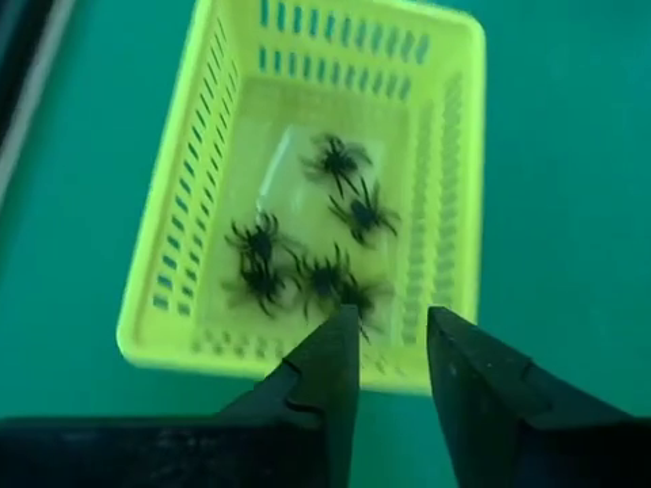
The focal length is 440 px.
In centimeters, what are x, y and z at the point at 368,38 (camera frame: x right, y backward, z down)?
(1.9, -19.3, -9.1)

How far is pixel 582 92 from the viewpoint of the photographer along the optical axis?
0.821ft

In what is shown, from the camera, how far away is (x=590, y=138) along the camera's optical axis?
24.3 centimetres

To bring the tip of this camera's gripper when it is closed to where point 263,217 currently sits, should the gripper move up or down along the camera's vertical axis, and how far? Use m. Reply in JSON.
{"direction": "up", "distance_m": 0.032}

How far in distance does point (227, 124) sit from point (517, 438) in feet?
0.588

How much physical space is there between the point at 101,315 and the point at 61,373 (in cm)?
2.6

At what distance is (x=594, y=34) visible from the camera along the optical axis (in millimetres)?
263

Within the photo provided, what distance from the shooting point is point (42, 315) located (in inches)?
7.34

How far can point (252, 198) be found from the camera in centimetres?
20.3

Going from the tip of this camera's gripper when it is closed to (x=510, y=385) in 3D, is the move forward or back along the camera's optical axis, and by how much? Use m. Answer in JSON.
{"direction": "back", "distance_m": 0.044}

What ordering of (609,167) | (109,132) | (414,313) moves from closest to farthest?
(414,313) → (109,132) → (609,167)

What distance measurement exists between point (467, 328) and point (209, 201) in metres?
0.133

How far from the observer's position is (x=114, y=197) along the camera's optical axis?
0.202 metres

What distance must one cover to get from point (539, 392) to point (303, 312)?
137 mm

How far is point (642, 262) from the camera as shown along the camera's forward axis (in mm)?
227

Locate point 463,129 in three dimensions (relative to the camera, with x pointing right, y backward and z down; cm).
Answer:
(5.6, -17.5, -4.6)

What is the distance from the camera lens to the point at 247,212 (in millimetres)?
201

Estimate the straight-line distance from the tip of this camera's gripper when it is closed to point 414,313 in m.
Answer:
0.080

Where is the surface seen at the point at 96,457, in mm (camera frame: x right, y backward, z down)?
(-19, -37, 17)

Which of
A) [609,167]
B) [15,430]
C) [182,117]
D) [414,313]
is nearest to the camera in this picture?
[15,430]

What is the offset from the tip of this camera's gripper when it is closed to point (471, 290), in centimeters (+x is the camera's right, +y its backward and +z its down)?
(3.4, -4.3, -0.4)

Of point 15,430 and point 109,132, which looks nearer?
point 15,430

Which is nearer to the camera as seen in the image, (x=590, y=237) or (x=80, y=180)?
(x=80, y=180)

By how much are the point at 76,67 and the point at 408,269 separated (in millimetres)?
183

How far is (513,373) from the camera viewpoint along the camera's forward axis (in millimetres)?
68

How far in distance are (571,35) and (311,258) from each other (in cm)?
21.7

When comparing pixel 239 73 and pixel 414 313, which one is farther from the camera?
pixel 239 73
